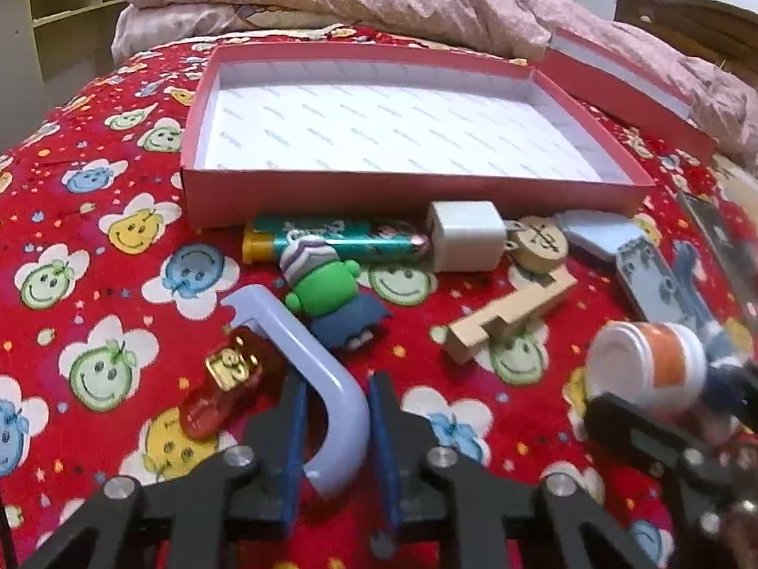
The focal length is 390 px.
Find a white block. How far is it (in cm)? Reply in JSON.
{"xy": [469, 232], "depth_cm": 14.9}
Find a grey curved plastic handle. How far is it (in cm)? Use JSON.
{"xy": [341, 454], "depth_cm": 9.6}
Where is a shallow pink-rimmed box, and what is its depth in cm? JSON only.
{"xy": [280, 116], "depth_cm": 23.4}
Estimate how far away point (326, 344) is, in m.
0.13
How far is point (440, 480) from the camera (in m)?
0.07
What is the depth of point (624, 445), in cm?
9.6
